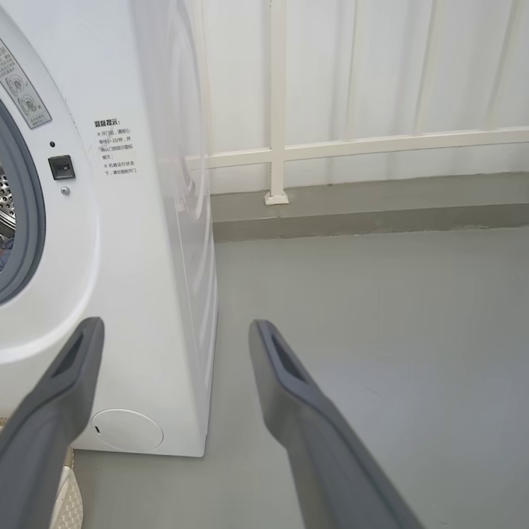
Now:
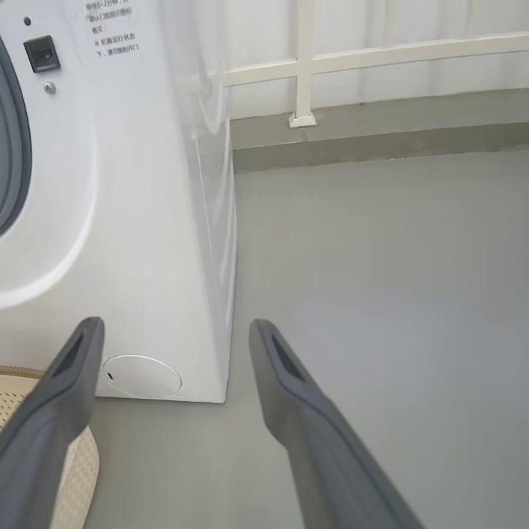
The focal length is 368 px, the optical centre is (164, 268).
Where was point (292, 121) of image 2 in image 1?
[268, 199]
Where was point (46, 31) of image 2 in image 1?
[66, 152]
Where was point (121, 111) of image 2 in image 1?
[121, 211]
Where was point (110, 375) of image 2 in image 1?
[97, 429]
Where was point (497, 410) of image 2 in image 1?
[446, 466]
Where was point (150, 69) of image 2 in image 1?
[144, 184]
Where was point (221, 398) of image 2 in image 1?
[200, 452]
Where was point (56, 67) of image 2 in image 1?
[72, 177]
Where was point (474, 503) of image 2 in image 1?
out of view
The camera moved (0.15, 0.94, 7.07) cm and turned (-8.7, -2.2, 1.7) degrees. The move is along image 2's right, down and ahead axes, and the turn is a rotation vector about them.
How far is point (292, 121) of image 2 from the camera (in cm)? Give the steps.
In image 1: (268, 199)
Lens distortion: small
With the camera's turn undone = (268, 199) rotated by (8.7, 2.2, -1.7) degrees = (285, 134)
Shift in y = 134 - 121 = 13 px
Pixels from centre = 134 - 268 = -134 px
Depth = (focal length * move down - pixels from centre * move ahead) / shift = (368 * 0.94 - (-134) * 7.07) / 13 = (345.92 - (-947.38)) / 13 = 1293.3 / 13 = 99.5 cm
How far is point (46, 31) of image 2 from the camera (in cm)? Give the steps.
In image 1: (66, 152)
Lens distortion: too large to triangulate
Depth by eye ≈ 25.3 cm
